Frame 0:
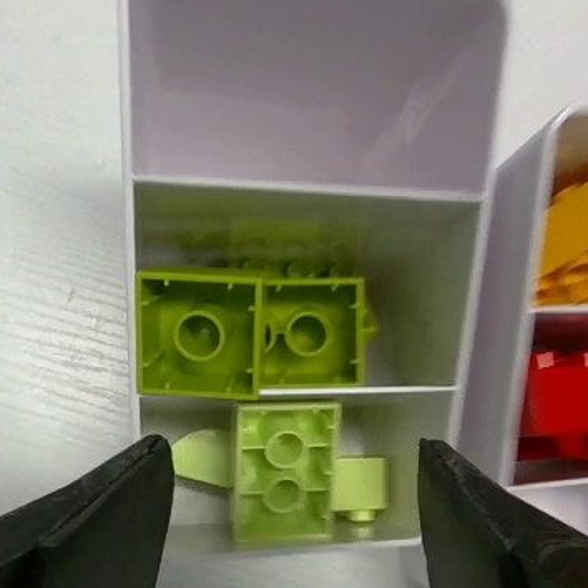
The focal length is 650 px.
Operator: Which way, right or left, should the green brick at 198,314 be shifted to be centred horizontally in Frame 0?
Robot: right
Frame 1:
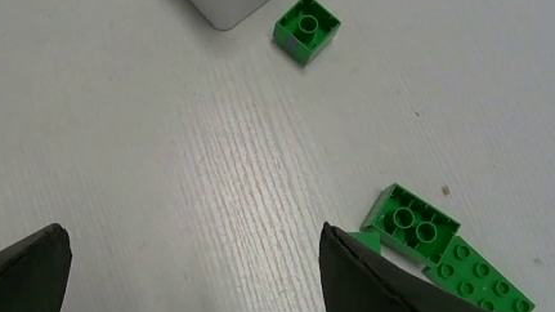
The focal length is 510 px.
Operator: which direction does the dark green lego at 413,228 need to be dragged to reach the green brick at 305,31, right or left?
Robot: left
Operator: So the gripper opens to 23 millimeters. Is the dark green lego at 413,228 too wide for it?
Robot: yes
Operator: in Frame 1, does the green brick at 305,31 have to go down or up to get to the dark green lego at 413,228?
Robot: down
